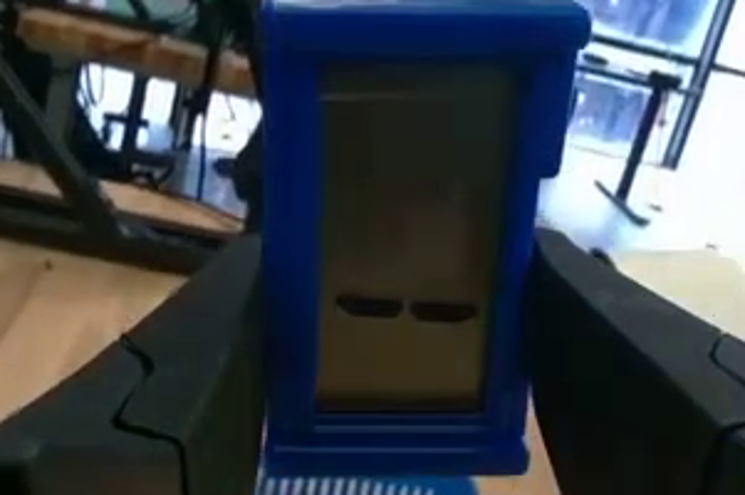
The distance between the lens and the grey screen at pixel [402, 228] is 10.2cm.
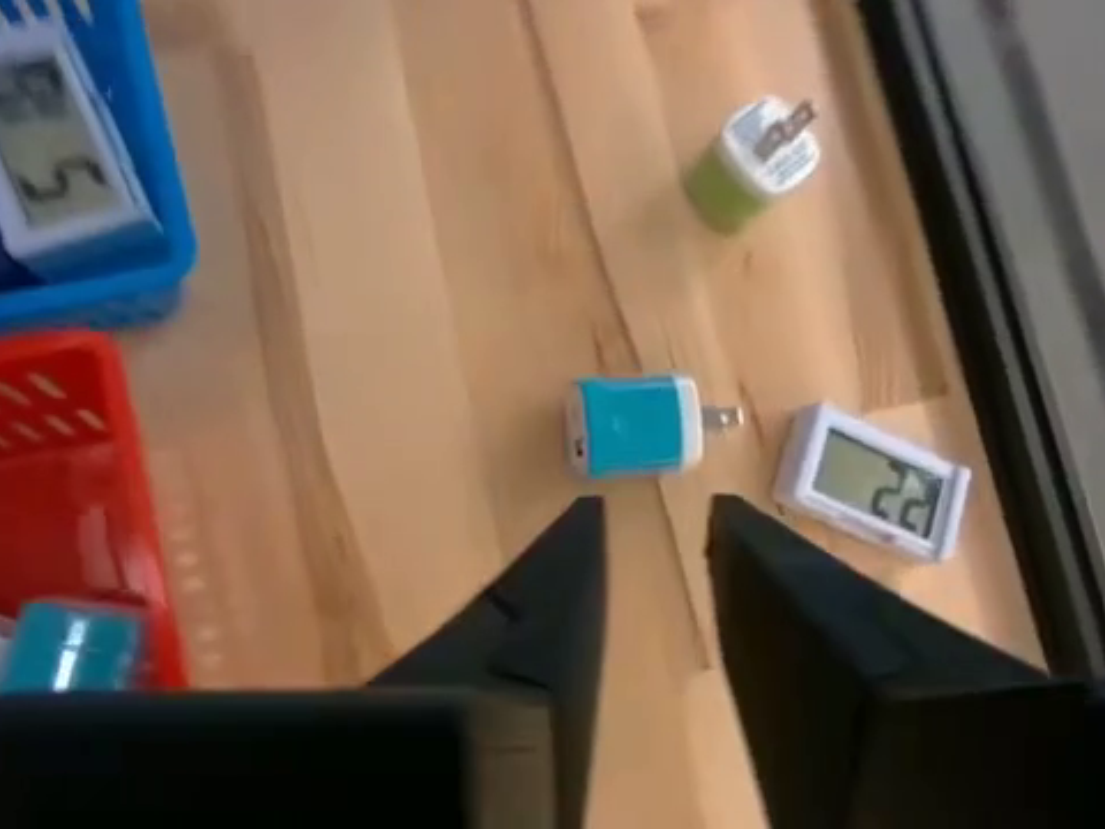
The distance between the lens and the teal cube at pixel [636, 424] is 21.9cm.
